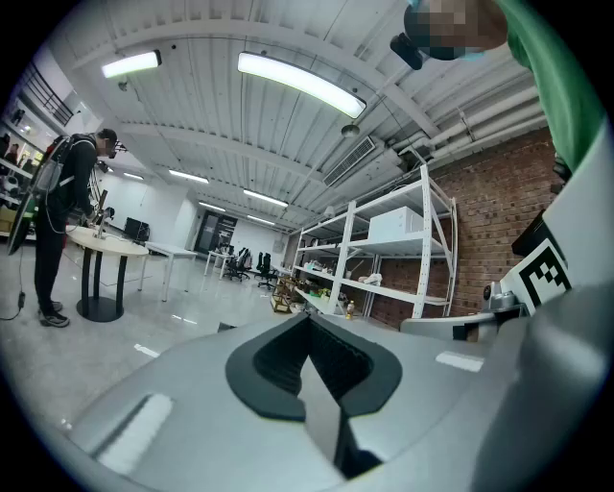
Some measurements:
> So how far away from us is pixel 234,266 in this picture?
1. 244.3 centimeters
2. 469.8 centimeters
2
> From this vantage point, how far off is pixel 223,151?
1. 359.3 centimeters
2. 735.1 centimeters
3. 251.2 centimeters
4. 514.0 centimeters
3
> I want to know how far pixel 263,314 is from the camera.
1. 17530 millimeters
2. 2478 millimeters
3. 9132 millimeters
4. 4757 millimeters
2
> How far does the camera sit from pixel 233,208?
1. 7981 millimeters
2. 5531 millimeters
2
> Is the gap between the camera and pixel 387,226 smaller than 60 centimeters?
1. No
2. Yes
1
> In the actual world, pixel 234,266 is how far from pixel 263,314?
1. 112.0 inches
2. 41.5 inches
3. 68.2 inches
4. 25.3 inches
1
